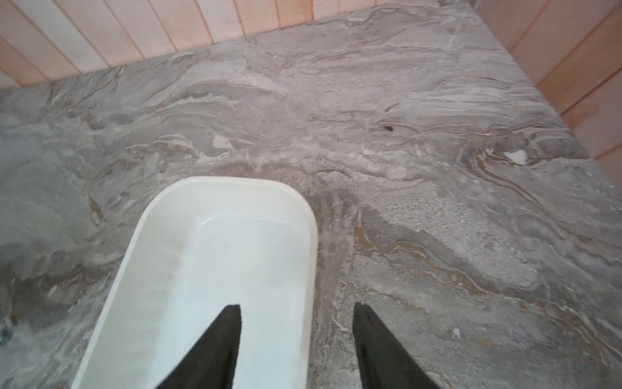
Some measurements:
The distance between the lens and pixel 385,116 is 29.6 centimetres.
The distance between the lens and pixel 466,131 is 27.2 centimetres.
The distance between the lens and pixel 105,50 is 42.0 centimetres.
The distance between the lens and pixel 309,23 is 40.1 centimetres.
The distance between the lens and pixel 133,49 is 42.4 centimetres.
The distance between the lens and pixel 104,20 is 38.6 centimetres.
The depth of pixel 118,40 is 41.0 centimetres.
